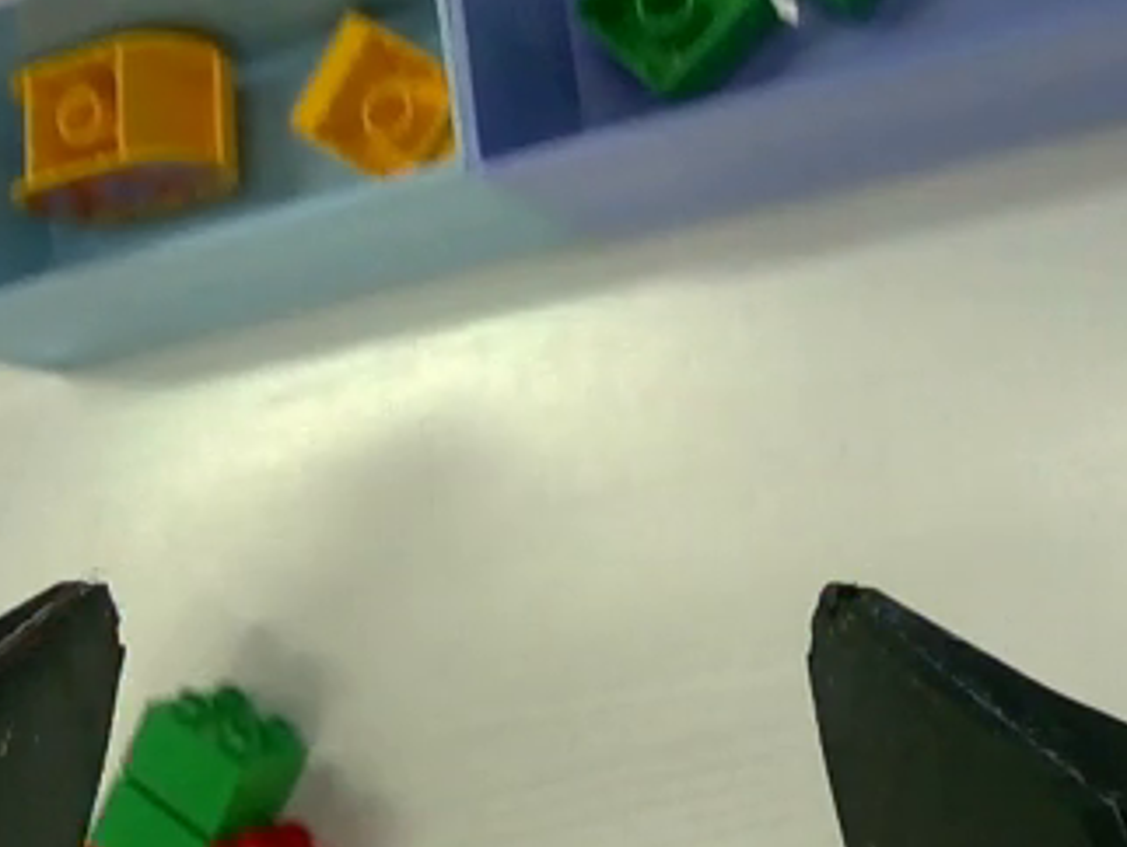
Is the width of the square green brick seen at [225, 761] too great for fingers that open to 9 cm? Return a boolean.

False

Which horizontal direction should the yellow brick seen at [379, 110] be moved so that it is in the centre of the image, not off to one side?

right

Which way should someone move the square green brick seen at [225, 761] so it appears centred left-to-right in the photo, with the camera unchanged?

right

